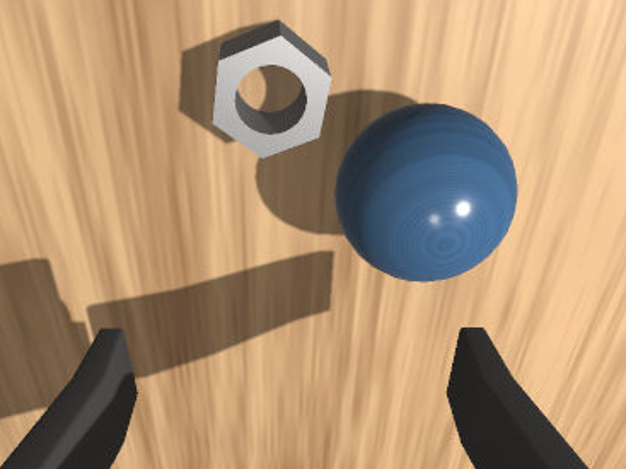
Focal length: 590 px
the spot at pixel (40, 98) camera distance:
15 cm
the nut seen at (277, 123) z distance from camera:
15 cm
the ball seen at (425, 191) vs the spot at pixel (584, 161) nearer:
the ball seen at (425, 191)
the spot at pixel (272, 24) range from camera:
14 cm
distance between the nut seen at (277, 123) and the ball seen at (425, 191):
4 cm
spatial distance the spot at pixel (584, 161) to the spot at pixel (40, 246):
16 cm
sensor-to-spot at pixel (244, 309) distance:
19 cm
